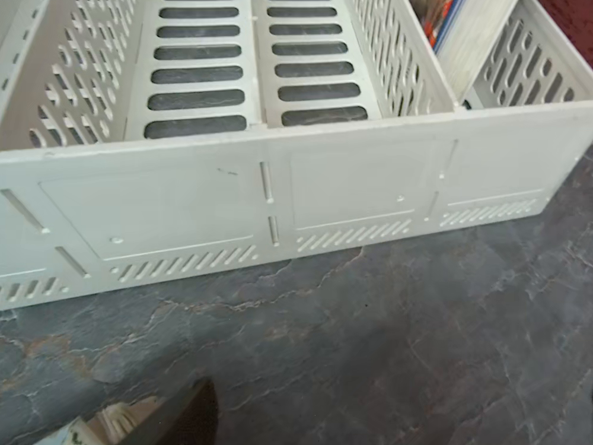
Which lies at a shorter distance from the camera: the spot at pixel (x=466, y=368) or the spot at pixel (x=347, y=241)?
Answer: The spot at pixel (x=466, y=368)
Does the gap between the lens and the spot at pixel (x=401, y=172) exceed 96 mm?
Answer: Yes
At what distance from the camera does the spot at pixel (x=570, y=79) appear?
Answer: Roughly 174 mm
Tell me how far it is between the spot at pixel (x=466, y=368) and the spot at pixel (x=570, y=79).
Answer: Roughly 147 mm
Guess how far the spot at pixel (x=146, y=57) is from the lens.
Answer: Roughly 300 mm
